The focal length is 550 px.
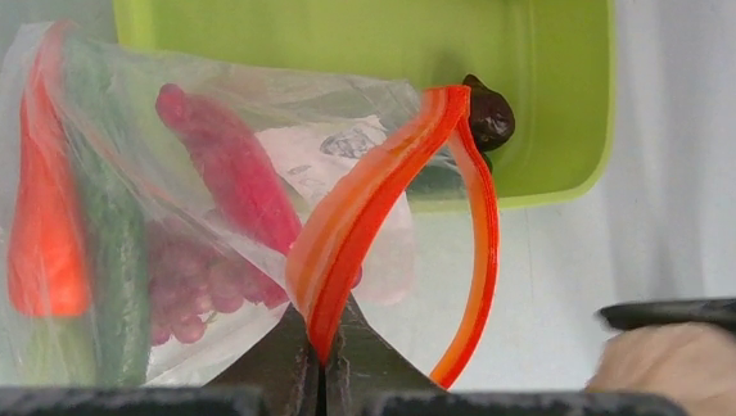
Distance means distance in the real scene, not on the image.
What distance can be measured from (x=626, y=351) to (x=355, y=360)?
9.4 cm

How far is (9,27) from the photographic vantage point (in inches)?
11.74

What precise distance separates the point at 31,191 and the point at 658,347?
263mm

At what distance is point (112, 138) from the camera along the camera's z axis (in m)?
0.267

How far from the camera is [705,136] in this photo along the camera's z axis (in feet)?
2.102

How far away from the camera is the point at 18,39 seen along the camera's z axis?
0.958 feet

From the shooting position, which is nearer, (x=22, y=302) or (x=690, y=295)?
(x=22, y=302)

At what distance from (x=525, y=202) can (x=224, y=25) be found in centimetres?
23.7

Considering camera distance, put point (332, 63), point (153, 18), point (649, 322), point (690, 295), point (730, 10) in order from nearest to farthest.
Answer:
1. point (649, 322)
2. point (153, 18)
3. point (332, 63)
4. point (690, 295)
5. point (730, 10)

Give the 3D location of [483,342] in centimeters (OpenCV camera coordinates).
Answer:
(9.5, 11.2, 46.5)

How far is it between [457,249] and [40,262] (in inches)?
11.92

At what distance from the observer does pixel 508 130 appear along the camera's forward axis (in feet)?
1.405

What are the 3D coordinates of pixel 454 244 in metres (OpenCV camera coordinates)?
(0.068, 0.030, 0.450)

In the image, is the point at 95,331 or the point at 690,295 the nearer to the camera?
the point at 95,331

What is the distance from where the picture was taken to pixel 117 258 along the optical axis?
10.66 inches

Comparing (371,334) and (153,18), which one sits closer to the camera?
(371,334)

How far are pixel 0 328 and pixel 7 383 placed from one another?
3.1 centimetres

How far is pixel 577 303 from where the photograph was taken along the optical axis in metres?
0.523

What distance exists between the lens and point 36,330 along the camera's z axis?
26.9 centimetres

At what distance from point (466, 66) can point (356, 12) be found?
10.7 cm

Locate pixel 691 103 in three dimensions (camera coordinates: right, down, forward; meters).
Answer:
(0.354, -0.115, 0.630)

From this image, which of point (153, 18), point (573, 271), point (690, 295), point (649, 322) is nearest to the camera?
point (649, 322)

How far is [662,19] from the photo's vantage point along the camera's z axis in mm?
608
